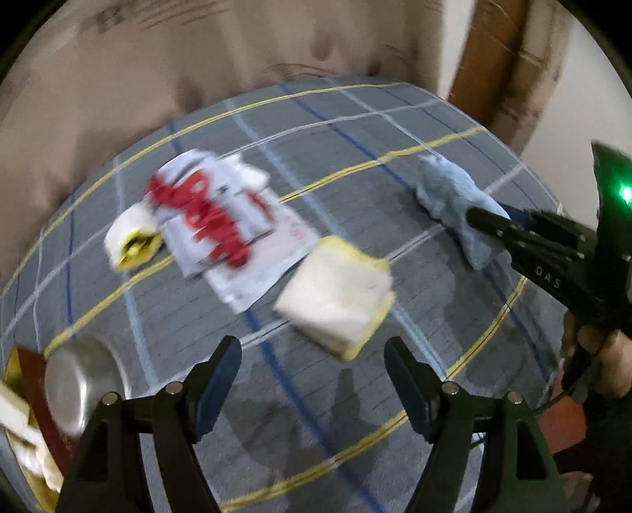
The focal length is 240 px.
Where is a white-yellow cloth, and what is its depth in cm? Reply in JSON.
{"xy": [339, 296], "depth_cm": 16.3}
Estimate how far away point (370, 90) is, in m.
0.378
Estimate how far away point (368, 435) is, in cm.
14.0
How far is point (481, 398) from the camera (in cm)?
6.4
